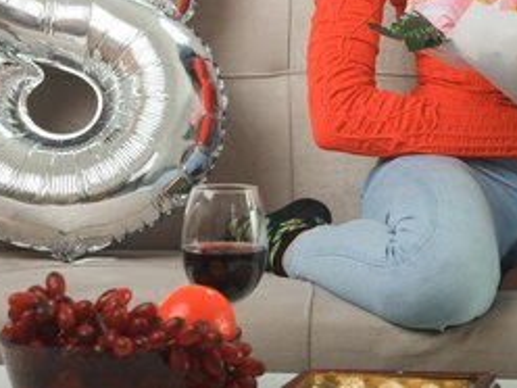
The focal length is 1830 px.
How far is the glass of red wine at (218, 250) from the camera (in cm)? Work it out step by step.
Edge pixels: (232, 183), (232, 302)
Physical size: about 9.6 cm
Apparent size = 302 - 183 = 119 px
Depth = focal length * physical size / apparent size = 1830 * 9.6 / 119 = 147.6 cm
